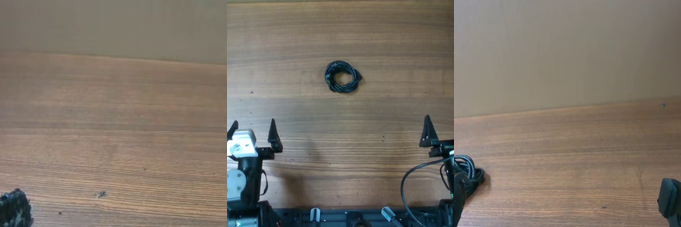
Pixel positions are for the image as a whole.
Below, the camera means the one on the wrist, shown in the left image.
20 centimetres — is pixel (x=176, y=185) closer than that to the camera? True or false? False
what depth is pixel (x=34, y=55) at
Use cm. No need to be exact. 65 centimetres
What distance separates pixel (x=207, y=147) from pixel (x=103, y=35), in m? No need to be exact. 0.35 metres
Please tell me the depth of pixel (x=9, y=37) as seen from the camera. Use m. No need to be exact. 0.67 metres
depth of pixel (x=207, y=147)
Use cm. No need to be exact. 37 centimetres
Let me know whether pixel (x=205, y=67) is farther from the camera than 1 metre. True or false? False
